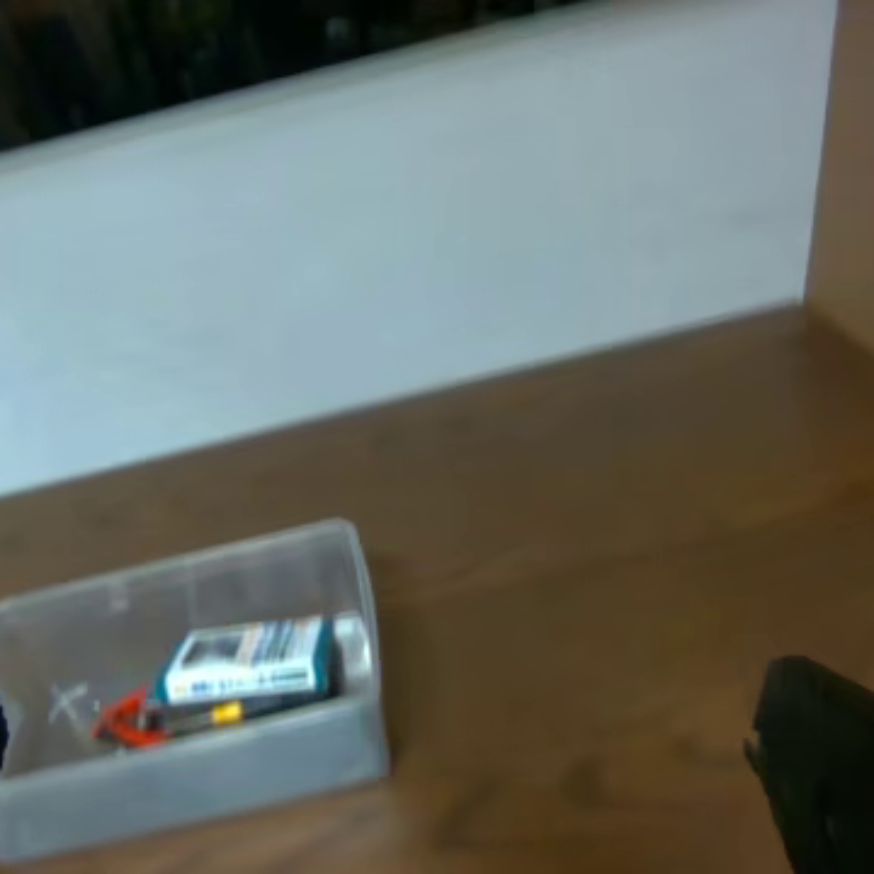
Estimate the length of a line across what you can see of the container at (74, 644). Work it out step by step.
True size ≈ 19.6 cm
Opposite edges: (140, 567), (200, 820)
Size in pixels = √((200 - 140)² + (820 - 567)²) = 260 px
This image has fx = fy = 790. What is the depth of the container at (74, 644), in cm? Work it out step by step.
Distance from the camera = focal length · true size / size in pixels = 790 · 19.6 / 260 = 59.6 cm
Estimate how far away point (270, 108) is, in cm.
77.8
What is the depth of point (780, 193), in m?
0.89
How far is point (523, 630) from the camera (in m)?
0.64
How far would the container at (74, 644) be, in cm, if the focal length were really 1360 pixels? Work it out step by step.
Distance from the camera = focal length · true size / size in pixels = 1360 · 19.6 / 260 = 102.5 cm
